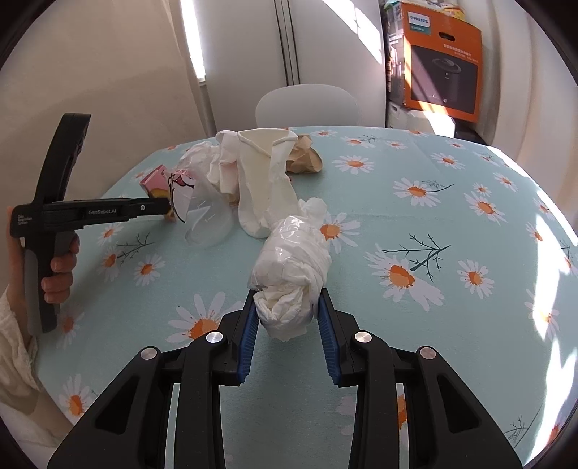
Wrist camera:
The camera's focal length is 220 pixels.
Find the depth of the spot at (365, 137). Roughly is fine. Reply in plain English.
The distance from the camera to the spot at (365, 137) is 37 cm.
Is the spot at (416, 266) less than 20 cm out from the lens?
Yes
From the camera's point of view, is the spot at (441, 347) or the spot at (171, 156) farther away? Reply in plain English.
When the spot at (171, 156) and the spot at (441, 347) are compared by camera distance, the farther is the spot at (171, 156).
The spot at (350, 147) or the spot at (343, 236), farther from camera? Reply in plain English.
Of the spot at (350, 147) and the spot at (343, 236), the one sitting further away is the spot at (350, 147).
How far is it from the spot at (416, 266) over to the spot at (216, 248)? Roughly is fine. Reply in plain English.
The spot at (216, 248) lies at a distance from the spot at (416, 266) of about 18 cm.
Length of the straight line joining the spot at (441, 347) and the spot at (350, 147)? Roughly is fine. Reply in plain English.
The segment joining the spot at (441, 347) and the spot at (350, 147) has a length of 33 cm.
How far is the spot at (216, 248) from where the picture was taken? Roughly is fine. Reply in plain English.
From the lens, the spot at (216, 248) is about 20 cm away.
